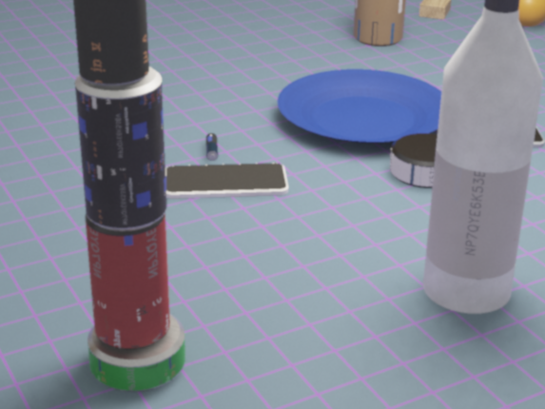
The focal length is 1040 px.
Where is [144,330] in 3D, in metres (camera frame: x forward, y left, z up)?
(0.888, 0.109, -0.107)

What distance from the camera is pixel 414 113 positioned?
1.397 meters

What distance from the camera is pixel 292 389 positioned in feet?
2.986

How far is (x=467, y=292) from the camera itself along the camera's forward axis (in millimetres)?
999

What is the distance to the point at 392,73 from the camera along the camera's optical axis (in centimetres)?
146.6

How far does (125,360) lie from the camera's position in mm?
888

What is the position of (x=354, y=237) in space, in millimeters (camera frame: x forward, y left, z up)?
(1130, -89, -36)

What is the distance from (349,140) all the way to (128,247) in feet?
1.734

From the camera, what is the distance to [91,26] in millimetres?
751

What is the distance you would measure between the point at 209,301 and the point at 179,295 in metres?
0.032

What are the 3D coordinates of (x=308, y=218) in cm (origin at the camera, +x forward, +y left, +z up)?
(116.4, -4.0, -1.5)

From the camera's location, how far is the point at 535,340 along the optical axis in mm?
974

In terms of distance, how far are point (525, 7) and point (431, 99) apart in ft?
1.219

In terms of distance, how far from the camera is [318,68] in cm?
154.1

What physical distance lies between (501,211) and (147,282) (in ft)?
1.089

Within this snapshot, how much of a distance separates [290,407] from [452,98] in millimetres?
305

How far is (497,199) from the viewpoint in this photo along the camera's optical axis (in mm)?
948
